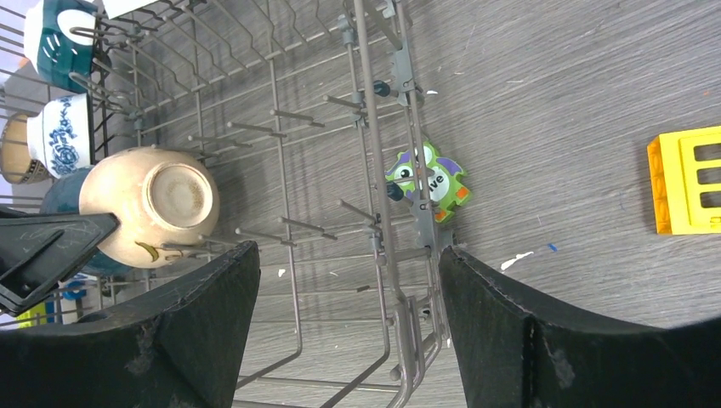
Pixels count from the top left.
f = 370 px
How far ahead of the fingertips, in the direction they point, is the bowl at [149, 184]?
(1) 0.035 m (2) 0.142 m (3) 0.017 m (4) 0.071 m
2

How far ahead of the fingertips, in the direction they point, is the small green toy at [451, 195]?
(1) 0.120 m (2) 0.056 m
1

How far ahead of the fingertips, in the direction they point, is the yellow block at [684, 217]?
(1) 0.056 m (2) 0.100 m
1

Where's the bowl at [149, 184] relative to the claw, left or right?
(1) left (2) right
1

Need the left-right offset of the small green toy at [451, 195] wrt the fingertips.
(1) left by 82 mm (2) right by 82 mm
2

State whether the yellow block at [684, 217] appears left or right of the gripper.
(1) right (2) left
1

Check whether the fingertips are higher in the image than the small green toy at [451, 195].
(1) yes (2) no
2

